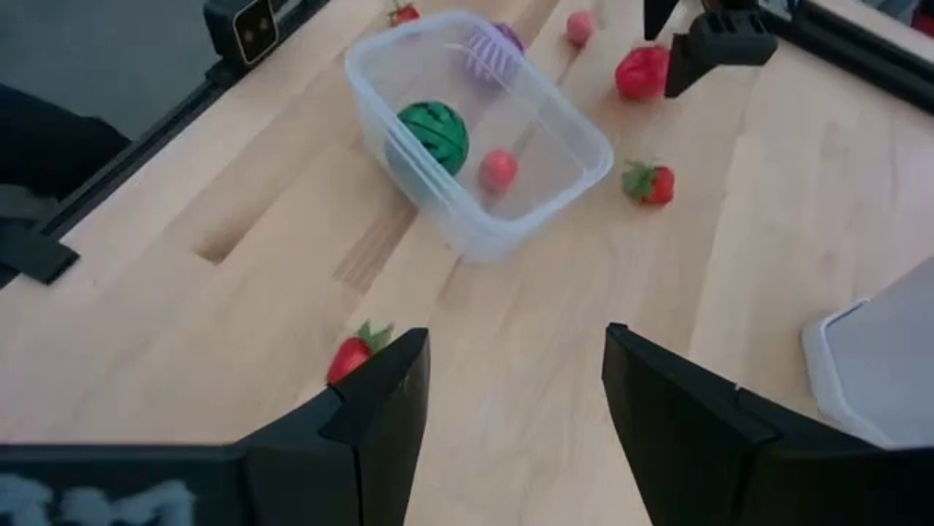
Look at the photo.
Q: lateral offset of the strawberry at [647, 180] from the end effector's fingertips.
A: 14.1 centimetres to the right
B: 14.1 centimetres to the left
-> A: 14.1 centimetres to the right
